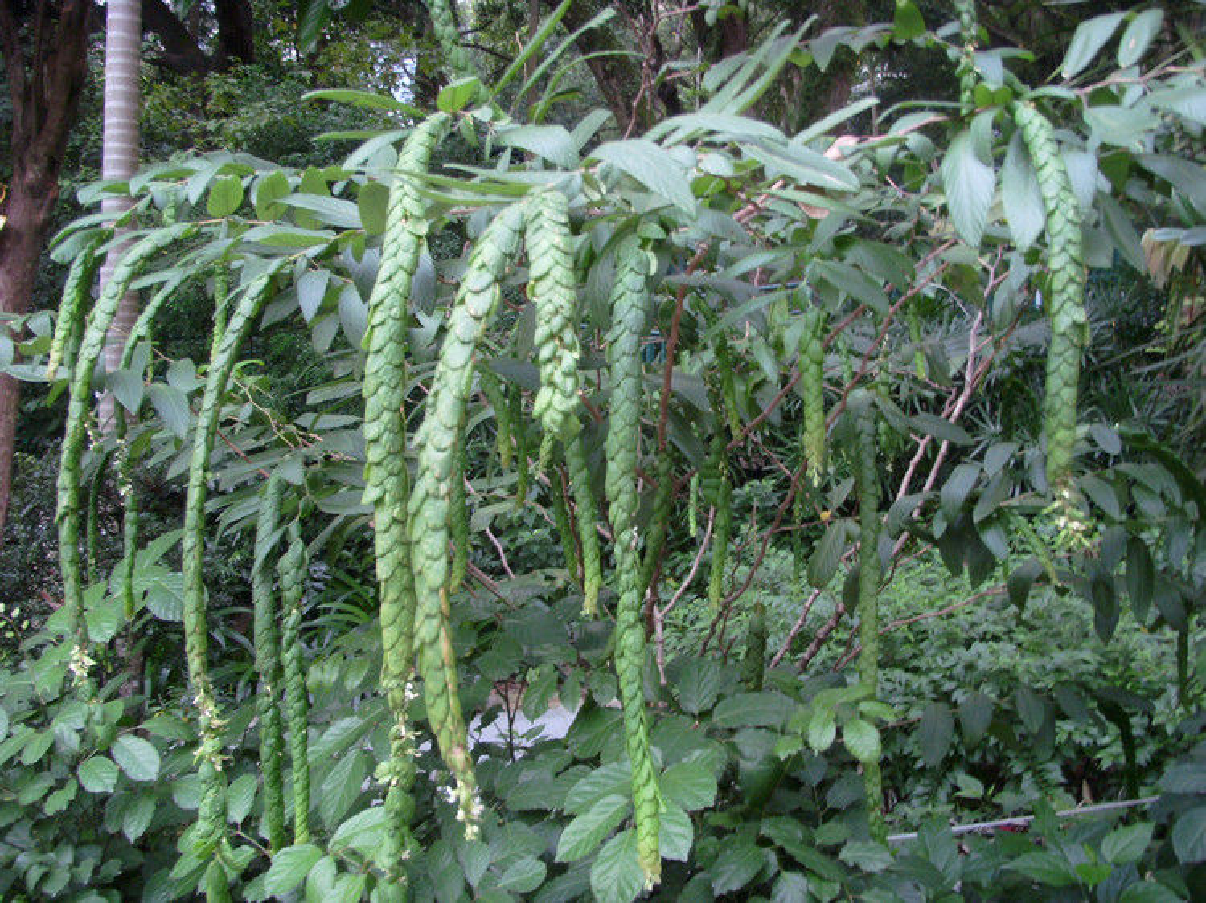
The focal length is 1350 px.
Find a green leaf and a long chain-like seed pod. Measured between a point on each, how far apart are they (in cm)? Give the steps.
Green leaf: at (1021, 195), depth ~ 116.4 cm
Long chain-like seed pod: at (396, 468), depth ~ 98.9 cm
Offset across the image ~ 56.2 cm
Depth offset = 116.4 - 98.9 = 17.5 cm
Distance = sqrt(offset across the image**2 + depth offset**2) = sqrt(56.2**2 + 17.5**2) = 58.9 cm
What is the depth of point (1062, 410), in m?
1.060
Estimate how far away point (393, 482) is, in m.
0.989
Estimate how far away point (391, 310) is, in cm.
100.5
